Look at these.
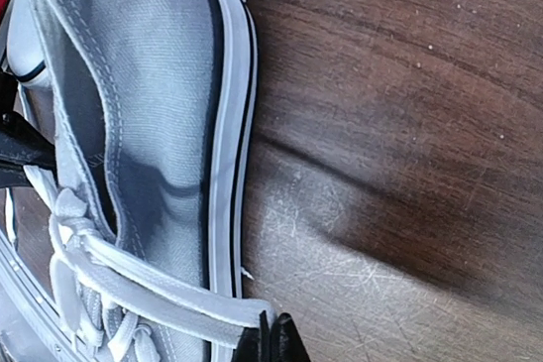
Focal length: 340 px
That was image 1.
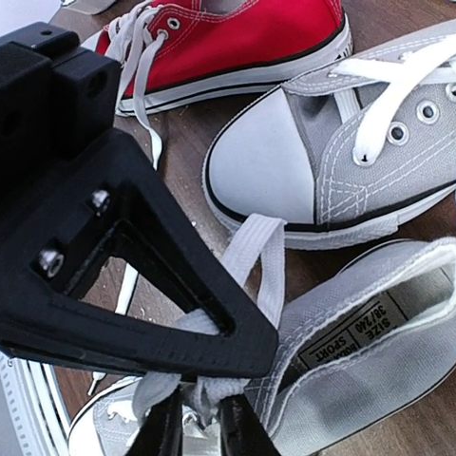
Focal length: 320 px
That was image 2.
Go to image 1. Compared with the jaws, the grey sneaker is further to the left in the image.
